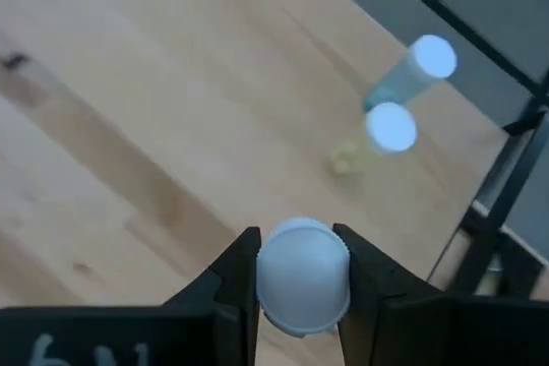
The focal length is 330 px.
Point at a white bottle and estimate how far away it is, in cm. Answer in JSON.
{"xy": [429, 62], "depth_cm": 17.5}
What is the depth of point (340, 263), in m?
0.081
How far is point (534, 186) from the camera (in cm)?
131.7
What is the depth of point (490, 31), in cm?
153.4
